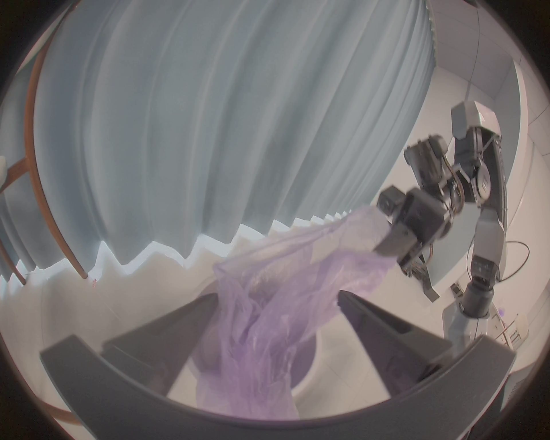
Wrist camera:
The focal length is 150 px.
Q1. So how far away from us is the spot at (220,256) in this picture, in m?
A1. 0.566 meters

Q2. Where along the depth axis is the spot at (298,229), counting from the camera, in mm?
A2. 979 millimeters

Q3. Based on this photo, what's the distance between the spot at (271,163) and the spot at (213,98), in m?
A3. 0.300 meters

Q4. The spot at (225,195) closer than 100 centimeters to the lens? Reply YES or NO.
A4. YES

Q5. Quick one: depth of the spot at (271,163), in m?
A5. 0.537 meters

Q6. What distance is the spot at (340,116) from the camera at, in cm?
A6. 54.0 centimeters

